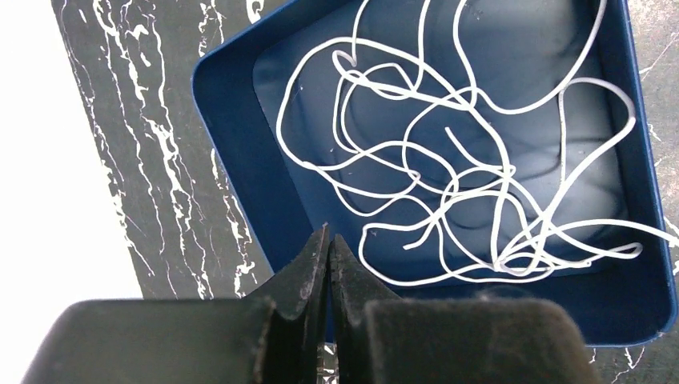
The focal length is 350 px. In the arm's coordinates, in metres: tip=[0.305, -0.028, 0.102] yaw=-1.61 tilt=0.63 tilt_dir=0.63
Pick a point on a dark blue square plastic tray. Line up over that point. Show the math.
Dark blue square plastic tray: at (524, 36)
Going straight down, the gripper lands at: (382, 177)
Error right in the image ≈ 0.065 m
Error up in the image ≈ 0.082 m
Image right, in the arm's axes = (cos(yaw), sin(yaw)) = (cos(-1.61), sin(-1.61)) = (-0.039, -0.999)
Image up, in the arm's axes = (-sin(yaw), cos(yaw)) = (0.999, -0.039)
Move = error right × image right + error up × image up = 0.065 × (-0.039, -0.999) + 0.082 × (0.999, -0.039) = (0.079, -0.068) m
New position = tip + move = (0.305, -0.028) + (0.079, -0.068) = (0.384, -0.096) m
Distance to move = √(0.079² + (-0.068)²) = 0.104 m
Lined up already (within 0.02 m)? 0.104 ≥ 0.02, so no
